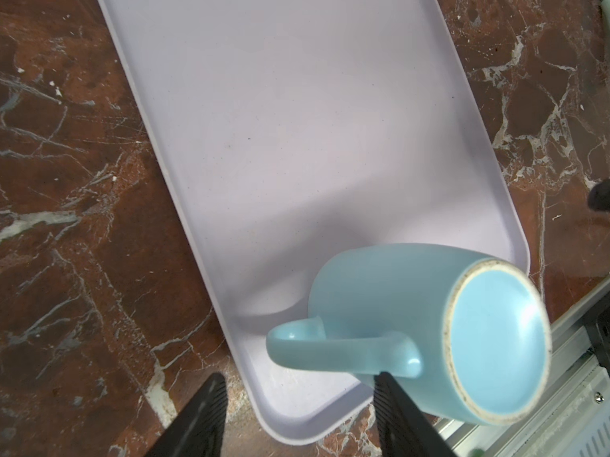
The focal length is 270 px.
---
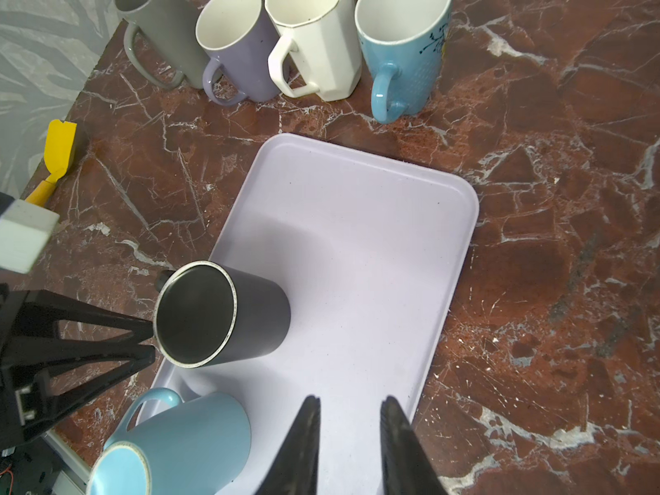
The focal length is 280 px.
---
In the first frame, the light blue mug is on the right.
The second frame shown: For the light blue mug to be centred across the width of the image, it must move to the right.
